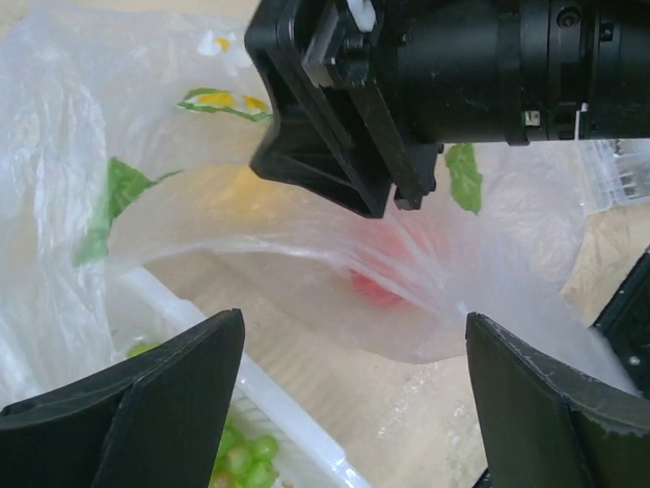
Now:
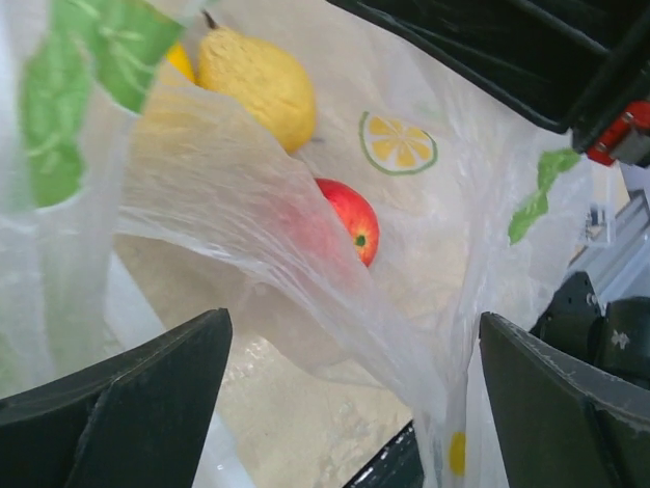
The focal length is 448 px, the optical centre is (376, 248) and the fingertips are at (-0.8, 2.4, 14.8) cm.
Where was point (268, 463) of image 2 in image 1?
[401, 469]
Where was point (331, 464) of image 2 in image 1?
[461, 462]
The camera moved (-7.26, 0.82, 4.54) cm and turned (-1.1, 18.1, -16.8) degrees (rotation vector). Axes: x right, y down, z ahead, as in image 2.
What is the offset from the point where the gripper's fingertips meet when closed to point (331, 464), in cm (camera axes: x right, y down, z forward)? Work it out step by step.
Same point in image 1: (461, 462)
Lens distortion: small
Without the rotation = (461, 462) rotated by (1.1, -18.1, 16.8) degrees = (255, 449)
Disparity in x = 255 − 331 = -76 px
Pixels from centre = 255 − 376 = -121 px
Depth = (focal length × move right − pixels from centre × move ahead) / disparity = (448 × (-7.26) − (-121) × 4.54) / (-76) = (-3252.48 − (-549.34)) / (-76) = -2703.14 / (-76) = 35.6 cm
Right of the camera = (x − centre x) × depth / focal length = (331 − 376) × 35.6 / 448 = -3.6 cm
Down from the camera = (y − centre y) × depth / focal length = (464 − 248) × 35.6 / 448 = 17.2 cm
From the fingertips = (right, down, depth) − fingertips = (-3.6, 17.2, 35.6) − (-0.8, 2.4, 14.8) = (-2.8, 14.8, 20.8) cm
Between the fingers? no
